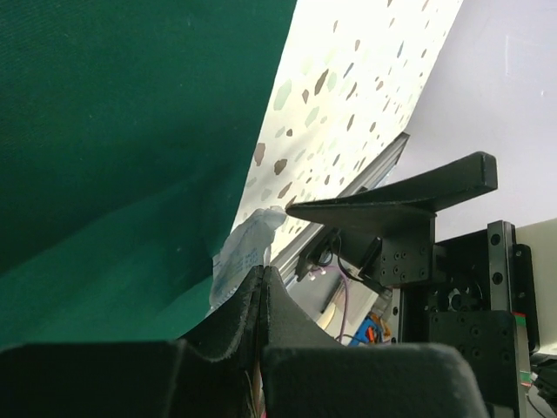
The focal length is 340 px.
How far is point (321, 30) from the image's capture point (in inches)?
8.35

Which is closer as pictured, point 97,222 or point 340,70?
point 97,222

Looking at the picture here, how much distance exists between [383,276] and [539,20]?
0.504 metres

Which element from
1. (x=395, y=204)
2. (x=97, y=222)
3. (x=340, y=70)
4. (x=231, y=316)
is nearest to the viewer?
(x=231, y=316)

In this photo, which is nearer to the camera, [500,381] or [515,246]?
[500,381]

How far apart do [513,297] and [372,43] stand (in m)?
0.232

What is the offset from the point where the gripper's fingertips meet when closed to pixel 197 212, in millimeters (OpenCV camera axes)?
(-43, -24, 50)

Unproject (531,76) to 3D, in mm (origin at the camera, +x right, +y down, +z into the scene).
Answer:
(388, -213, 526)

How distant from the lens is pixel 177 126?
5.82 inches

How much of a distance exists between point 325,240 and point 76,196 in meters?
0.402

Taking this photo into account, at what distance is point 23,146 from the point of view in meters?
0.100

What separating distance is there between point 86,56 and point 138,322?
6.24 inches

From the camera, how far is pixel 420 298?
23.1 centimetres

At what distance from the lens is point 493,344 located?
15.4 cm

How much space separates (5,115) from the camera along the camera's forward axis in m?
0.092

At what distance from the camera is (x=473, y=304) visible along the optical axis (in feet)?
0.608

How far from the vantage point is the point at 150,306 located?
0.684 ft

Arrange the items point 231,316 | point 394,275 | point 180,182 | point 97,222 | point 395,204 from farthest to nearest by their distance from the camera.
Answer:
point 394,275, point 395,204, point 180,182, point 97,222, point 231,316

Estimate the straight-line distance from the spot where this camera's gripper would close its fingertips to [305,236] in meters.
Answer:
0.290

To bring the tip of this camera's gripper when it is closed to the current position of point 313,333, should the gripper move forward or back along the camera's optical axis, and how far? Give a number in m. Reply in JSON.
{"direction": "back", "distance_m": 0.071}

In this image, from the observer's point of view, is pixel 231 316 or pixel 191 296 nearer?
pixel 231 316

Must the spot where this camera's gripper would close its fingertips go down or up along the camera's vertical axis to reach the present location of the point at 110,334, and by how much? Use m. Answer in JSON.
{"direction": "down", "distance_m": 0.044}

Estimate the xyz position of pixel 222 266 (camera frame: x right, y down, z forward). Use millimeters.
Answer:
(-30, 27, 168)

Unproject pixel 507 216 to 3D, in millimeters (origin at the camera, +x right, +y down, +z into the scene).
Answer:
(442, 9, 664)

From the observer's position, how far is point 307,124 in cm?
26.9

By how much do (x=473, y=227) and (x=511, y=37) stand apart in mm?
372

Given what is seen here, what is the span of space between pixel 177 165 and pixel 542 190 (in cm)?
67.7
